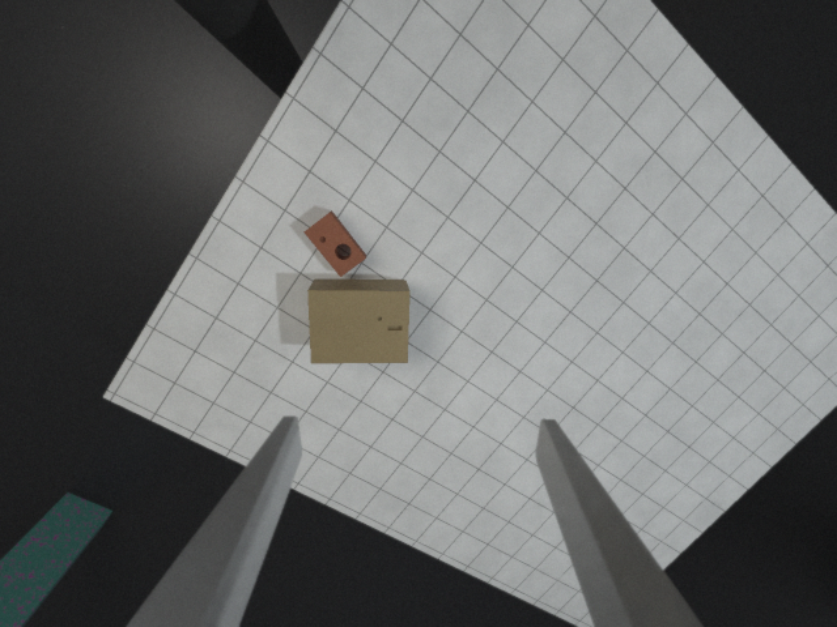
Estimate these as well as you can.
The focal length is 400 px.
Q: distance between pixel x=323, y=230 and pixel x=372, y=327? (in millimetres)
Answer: 114 mm
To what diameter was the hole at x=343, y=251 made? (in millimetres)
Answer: 18 mm
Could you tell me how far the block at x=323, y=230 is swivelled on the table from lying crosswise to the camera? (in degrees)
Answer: 54°
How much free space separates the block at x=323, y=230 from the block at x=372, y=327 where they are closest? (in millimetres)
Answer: 7 mm
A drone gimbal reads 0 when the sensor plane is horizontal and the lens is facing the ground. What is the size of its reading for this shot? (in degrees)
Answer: 19°
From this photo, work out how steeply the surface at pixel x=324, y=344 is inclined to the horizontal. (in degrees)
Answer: 0°
